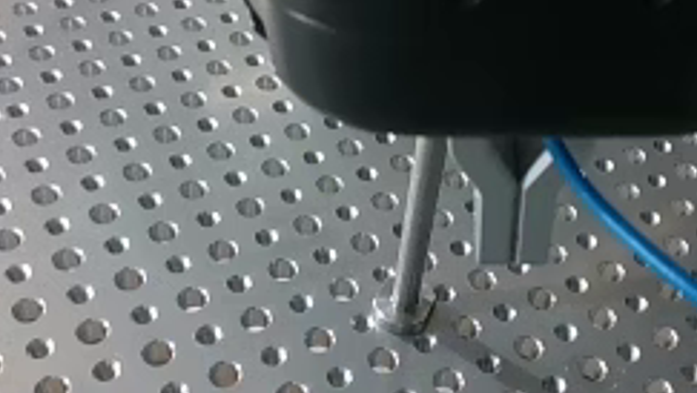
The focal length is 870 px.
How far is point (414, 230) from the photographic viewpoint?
23.7cm

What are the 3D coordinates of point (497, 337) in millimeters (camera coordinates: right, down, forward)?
(45, 43, 262)

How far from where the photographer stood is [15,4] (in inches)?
14.05

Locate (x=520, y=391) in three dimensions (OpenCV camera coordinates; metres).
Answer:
(0.050, 0.057, 0.250)

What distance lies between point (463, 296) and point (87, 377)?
0.363 feet

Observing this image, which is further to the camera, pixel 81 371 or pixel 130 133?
pixel 130 133

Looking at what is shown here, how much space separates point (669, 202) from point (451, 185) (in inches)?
3.14

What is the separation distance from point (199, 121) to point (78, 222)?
58 millimetres

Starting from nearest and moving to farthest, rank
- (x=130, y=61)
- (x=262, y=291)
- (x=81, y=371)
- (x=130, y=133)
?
(x=81, y=371) < (x=262, y=291) < (x=130, y=133) < (x=130, y=61)

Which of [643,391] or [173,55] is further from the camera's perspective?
[173,55]

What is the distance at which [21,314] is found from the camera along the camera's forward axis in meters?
0.266

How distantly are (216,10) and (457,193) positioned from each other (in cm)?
13.3

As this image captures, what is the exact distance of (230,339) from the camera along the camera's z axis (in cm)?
25.8

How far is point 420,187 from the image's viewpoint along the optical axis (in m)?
0.225

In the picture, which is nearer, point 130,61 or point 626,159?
point 626,159

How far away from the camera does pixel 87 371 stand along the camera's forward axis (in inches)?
9.82

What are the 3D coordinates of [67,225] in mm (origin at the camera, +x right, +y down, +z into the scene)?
(-87, 9, 285)

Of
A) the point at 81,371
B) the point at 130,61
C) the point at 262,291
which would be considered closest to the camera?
the point at 81,371

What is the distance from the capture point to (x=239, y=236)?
28.4cm

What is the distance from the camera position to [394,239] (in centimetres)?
28.7

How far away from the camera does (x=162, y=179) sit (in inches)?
11.78

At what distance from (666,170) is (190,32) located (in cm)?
19.1

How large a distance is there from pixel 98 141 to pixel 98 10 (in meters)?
0.075
